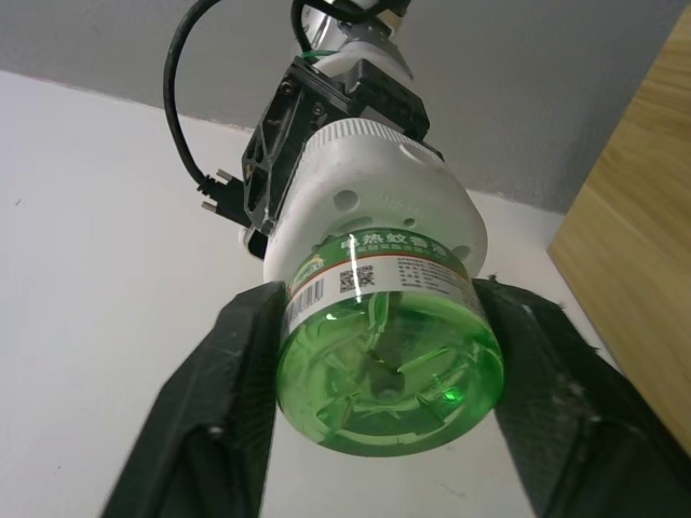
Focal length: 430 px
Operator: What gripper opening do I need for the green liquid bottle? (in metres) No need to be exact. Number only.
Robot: 0.04
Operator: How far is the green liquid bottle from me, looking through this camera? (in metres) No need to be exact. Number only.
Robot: 0.08
